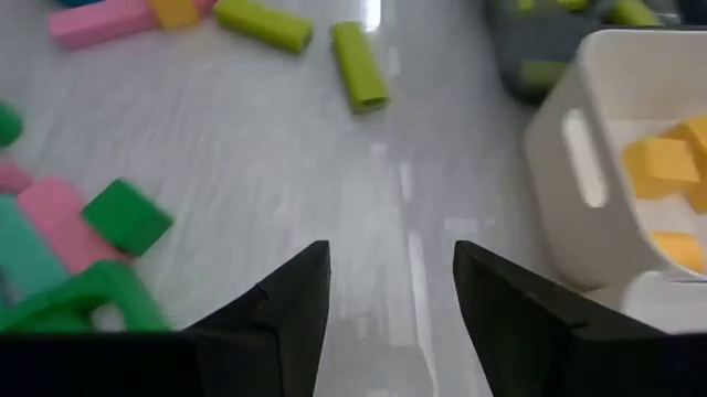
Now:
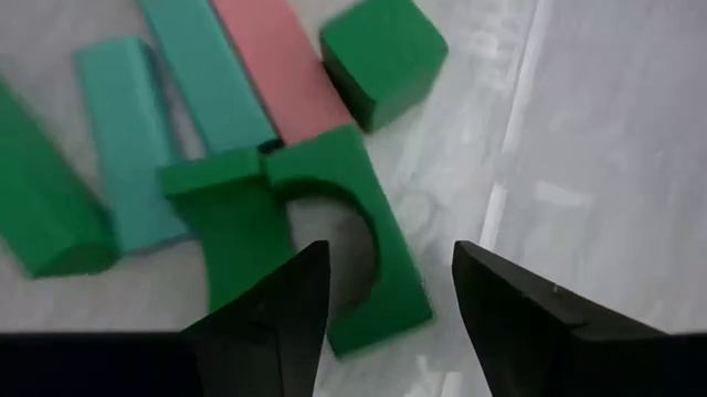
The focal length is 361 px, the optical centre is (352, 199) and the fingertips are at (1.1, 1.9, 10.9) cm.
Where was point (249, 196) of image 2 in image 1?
[51, 317]
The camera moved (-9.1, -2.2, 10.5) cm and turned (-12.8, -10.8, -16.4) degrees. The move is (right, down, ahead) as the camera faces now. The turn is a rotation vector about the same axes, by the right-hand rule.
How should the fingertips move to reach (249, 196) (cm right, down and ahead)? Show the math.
Same point in image 1: (51, 317)
Lens distortion: too large to triangulate
Depth ~ 11.3 cm
Right of the camera = (x - centre x) * depth / focal length = (249 - 352) * 11.3 / 361 = -3.2 cm
Down from the camera = (y - centre y) * depth / focal length = (196 - 199) * 11.3 / 361 = -0.1 cm
Offset = (right, down, depth) - fingertips = (-3.2, -0.1, 11.3) - (1.1, 1.9, 10.9) = (-4.3, -2.0, 0.4) cm
Between the fingers? maybe
